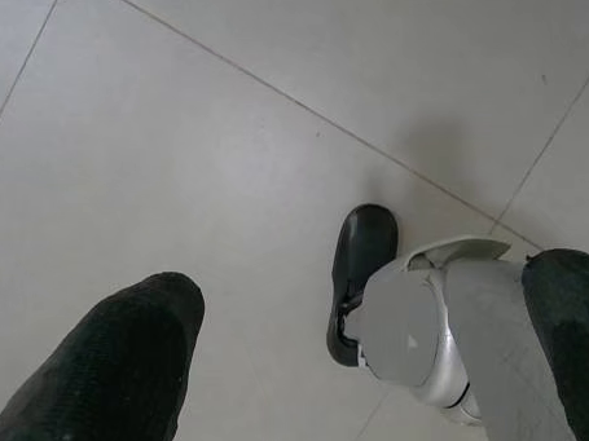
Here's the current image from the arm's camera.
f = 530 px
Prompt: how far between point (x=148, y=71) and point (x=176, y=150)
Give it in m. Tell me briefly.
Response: Roughly 0.092 m.

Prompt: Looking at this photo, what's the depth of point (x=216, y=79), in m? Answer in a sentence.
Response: I'd say 0.596 m.

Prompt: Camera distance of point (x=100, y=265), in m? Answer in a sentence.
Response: I'd estimate 0.638 m.

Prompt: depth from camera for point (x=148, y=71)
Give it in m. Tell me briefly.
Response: Around 0.600 m.

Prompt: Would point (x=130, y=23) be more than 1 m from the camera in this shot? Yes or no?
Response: No

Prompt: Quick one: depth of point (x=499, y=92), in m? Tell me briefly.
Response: 0.571 m from the camera.

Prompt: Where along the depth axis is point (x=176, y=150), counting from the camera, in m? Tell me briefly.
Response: Roughly 0.612 m.

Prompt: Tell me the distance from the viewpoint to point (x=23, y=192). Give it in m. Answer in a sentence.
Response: It's about 0.637 m away.

